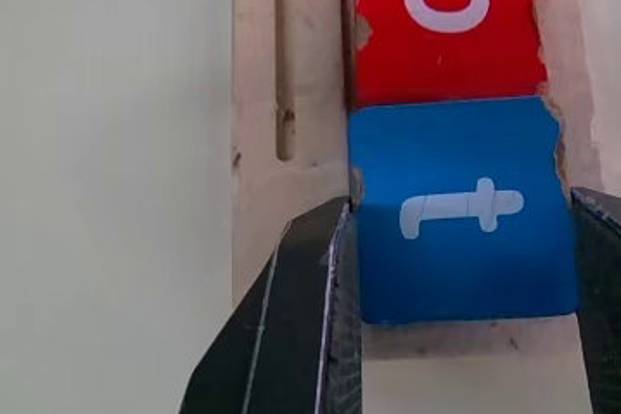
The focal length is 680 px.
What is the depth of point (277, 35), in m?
0.114
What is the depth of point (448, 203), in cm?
9.6
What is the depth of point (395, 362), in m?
0.103
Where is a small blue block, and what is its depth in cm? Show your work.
Pixel: (464, 210)
Edge pixels: (455, 103), (470, 319)
Apparent size = sqrt((470 - 455)**2 + (319 - 103)**2) = 217 px
Physical size ~ 3.1 cm
Depth = focal length * physical size / apparent size = 680 * 3.1 / 217 = 9.7 cm
